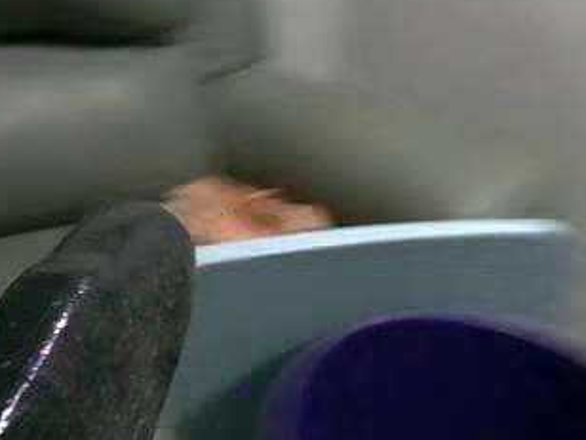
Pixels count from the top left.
3D dist pixel (242, 202) to pixel (373, 330)	18.5 inches
lens-to-pixel (141, 393) distance	3.4 inches
lens-to-pixel (373, 330) distance	22.8 inches
true distance pixel (122, 383) to pixel (208, 200)	37.5 inches
measured distance pixel (141, 393) to pixel (312, 223)	34.2 inches
distance camera to pixel (122, 383)	3.1 inches
nearer to lens (pixel (242, 202) / pixel (141, 260))	Pixel (141, 260)
